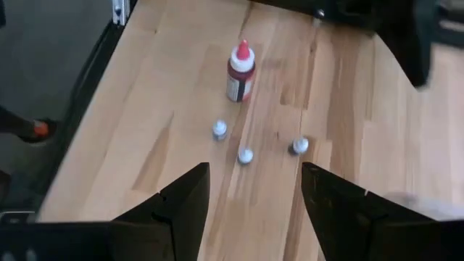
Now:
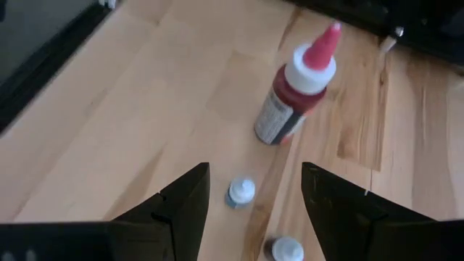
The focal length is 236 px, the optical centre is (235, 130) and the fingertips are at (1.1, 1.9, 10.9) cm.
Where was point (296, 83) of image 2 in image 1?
[236, 67]
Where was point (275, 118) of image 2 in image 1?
[232, 87]
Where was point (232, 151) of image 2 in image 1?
[213, 109]
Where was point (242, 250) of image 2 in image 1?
[225, 163]
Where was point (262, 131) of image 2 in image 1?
[229, 94]
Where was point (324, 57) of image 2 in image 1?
[245, 53]
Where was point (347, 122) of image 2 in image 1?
[286, 81]
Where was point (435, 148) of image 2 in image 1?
[345, 91]
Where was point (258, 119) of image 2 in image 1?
[227, 87]
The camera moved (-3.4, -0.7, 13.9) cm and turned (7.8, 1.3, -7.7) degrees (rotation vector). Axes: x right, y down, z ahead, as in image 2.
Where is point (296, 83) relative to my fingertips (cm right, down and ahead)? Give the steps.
Match in image 1: (236, 67)
Lens distortion: small
With the camera's turn undone = (236, 67) rotated by (-7.8, -1.3, 7.7) degrees = (237, 101)
Shift in x = 237 - 296 = -59 px
Pixels from centre = 237 - 235 = 2 px
Depth = (focal length × move right - pixels from centre × move ahead) / shift = (236 × (-3.4) - 2 × 13.9) / (-59) = (-802.4 - 27.8) / (-59) = -830.2 / (-59) = 14.1 cm
Right of the camera = (x - centre x) × depth / focal length = (296 - 235) × 14.1 / 236 = 3.6 cm
Down from the camera = (y - centre y) × depth / focal length = (83 - 130) × 14.1 / 236 = -2.8 cm
From the fingertips = (right, down, depth) - fingertips = (3.6, -2.8, 14.1) - (1.1, 1.9, 10.9) = (2.5, -4.7, 3.2) cm
Would the fingertips close on that exact spot? no
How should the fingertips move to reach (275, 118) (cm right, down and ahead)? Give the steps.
Match in image 1: (232, 87)
Lens distortion: small
With the camera's turn undone = (232, 87) rotated by (-7.8, -1.3, 7.7) degrees = (230, 119)
Shift in x = 230 - 275 = -45 px
Pixels from centre = 230 - 235 = -5 px
Depth = (focal length × move right - pixels from centre × move ahead) / shift = (236 × (-3.4) - (-5) × 13.9) / (-45) = (-802.4 - (-69.5)) / (-45) = -732.9 / (-45) = 16.3 cm
Right of the camera = (x - centre x) × depth / focal length = (275 - 235) × 16.3 / 236 = 2.8 cm
Down from the camera = (y - centre y) × depth / focal length = (118 - 130) × 16.3 / 236 = -0.8 cm
From the fingertips = (right, down, depth) - fingertips = (2.8, -0.8, 16.3) - (1.1, 1.9, 10.9) = (1.7, -2.7, 5.4) cm
Would the fingertips close on that exact spot? no
